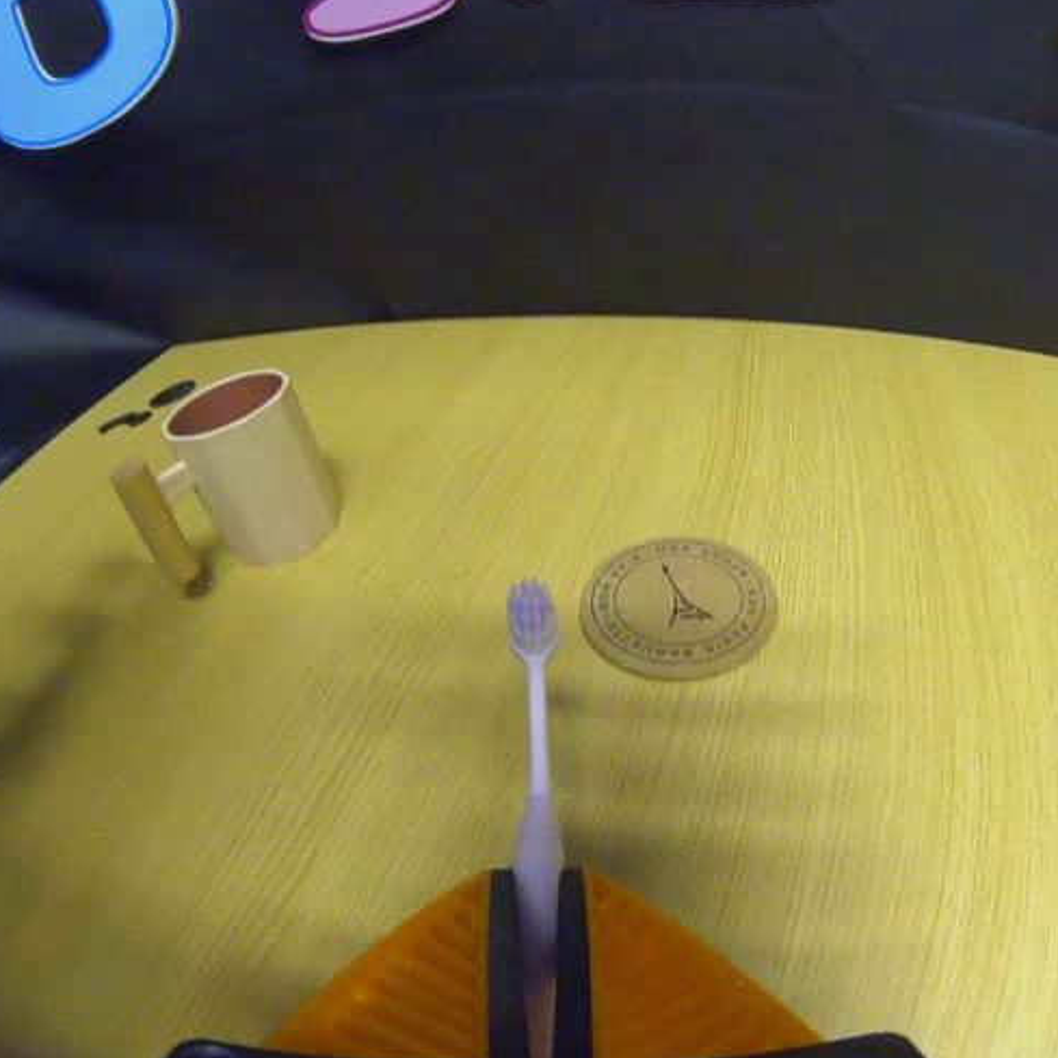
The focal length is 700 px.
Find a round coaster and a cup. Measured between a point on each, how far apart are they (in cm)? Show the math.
Round coaster: at (673, 598), depth: about 30.6 cm
Cup: at (252, 468), depth: about 33.4 cm
Difference across the image: about 21.7 cm
Depth difference = 33.4 - 30.6 = 2.8 cm
Straight-line distance = sqrt(difference across the image^2 + depth difference^2) = sqrt(21.7^2 + 2.8^2) = 21.9 cm
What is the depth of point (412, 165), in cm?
45.7
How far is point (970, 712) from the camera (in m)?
0.232
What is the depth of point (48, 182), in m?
0.485
